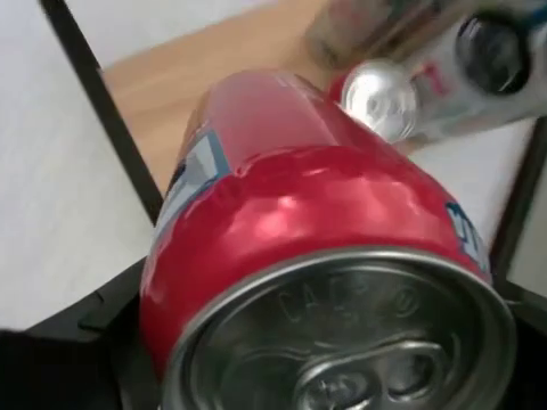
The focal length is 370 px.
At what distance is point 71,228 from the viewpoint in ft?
1.118

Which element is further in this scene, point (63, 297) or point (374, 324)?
point (63, 297)

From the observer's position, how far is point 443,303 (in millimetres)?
64

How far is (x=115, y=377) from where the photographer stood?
0.065 m

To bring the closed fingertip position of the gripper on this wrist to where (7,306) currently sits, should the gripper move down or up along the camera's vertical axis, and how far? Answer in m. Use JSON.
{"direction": "down", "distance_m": 0.074}

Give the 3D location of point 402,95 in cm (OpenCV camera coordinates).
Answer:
(8.7, -7.4, 25.3)

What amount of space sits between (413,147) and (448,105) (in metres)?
0.126

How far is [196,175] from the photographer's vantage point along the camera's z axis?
0.253ft

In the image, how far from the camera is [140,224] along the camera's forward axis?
0.358 meters

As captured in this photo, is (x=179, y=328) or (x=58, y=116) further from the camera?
(x=58, y=116)

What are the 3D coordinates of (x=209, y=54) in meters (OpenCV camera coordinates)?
(-0.059, -0.138, 0.337)

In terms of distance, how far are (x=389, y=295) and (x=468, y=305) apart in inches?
0.57

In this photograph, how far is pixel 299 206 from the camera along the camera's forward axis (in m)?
0.061

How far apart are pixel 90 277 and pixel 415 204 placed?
1.145 feet

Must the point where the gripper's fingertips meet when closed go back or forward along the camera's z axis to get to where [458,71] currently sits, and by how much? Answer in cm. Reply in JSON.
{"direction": "forward", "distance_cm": 12.5}

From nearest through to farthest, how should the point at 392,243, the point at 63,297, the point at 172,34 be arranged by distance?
the point at 392,243 < the point at 63,297 < the point at 172,34

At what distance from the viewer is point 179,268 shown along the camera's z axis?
0.209 feet

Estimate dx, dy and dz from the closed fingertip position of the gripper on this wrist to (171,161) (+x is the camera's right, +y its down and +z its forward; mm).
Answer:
(-95, -57, 214)

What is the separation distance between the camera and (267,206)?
6.1cm

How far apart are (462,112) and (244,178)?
23.5cm

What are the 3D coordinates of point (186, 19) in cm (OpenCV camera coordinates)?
(-9.1, -19.3, 38.1)

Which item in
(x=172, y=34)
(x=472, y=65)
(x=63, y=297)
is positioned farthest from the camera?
(x=172, y=34)

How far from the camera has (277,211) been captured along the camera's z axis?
0.061 meters

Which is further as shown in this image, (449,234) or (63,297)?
(63,297)

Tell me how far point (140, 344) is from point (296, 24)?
0.360 metres

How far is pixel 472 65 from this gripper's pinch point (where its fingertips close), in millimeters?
197
